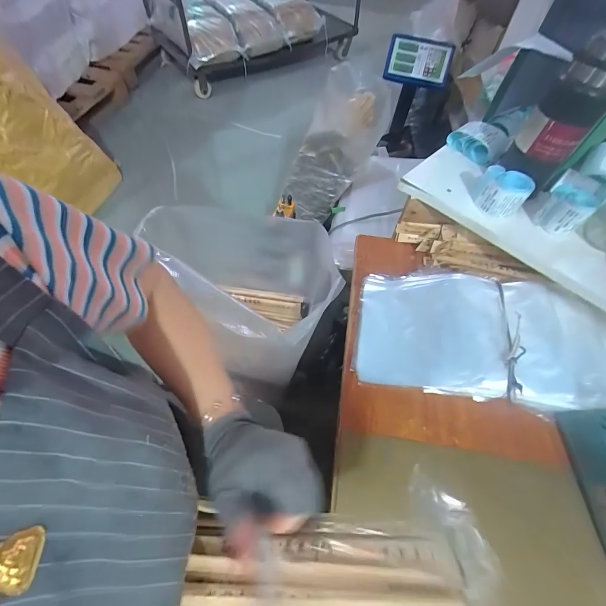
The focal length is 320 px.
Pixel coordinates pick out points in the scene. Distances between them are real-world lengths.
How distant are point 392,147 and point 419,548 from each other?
1.248 meters

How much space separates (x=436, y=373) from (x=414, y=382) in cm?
3.4

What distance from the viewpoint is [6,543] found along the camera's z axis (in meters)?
0.139

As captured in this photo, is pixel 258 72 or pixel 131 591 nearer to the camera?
pixel 131 591

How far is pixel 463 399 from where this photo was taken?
0.467 m

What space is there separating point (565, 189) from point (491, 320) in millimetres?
229

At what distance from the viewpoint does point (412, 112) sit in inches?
58.21

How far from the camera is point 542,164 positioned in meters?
0.479

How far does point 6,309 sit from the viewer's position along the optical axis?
0.492ft

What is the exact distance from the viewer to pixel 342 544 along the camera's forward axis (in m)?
0.239

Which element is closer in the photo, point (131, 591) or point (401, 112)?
point (131, 591)

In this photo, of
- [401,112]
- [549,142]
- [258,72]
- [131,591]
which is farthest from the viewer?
[258,72]

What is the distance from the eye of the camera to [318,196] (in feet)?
3.325

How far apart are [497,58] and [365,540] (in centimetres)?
72.0

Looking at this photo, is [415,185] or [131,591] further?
[415,185]

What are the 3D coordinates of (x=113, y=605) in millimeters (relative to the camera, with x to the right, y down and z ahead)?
(-102, 163, 170)

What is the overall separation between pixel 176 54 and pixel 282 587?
2325mm

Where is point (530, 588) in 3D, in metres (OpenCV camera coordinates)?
(0.326, 0.410, 0.453)

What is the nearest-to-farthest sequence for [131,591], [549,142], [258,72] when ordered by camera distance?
[131,591] → [549,142] → [258,72]

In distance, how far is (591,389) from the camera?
1.425 ft

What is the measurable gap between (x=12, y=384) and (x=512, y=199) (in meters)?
0.588

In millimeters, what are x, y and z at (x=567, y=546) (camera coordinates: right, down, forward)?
(366, 337, 437)

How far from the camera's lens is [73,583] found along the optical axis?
0.518 feet
